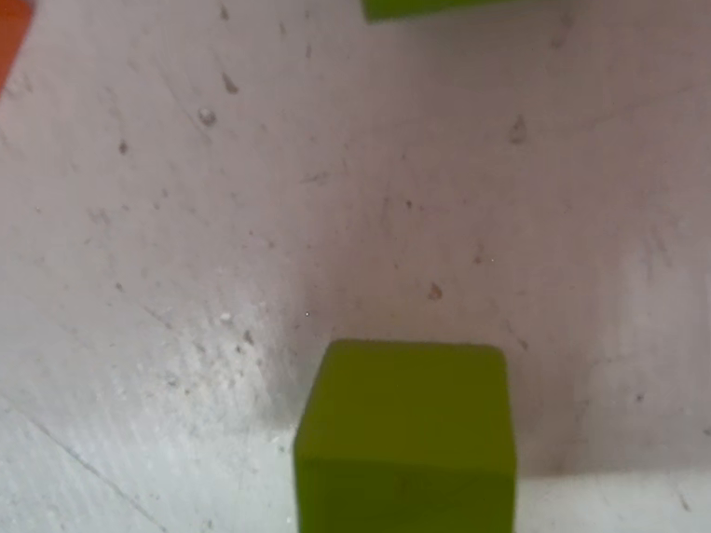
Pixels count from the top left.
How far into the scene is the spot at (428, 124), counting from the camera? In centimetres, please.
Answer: ~9.5 cm
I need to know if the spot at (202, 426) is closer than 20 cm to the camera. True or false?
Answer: true
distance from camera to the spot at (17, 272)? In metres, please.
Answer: ~0.115 m
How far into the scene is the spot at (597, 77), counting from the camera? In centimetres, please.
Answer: ~8.9 cm
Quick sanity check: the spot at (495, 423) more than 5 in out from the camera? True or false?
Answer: false
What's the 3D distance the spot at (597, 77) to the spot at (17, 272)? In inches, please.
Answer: ~4.1 in
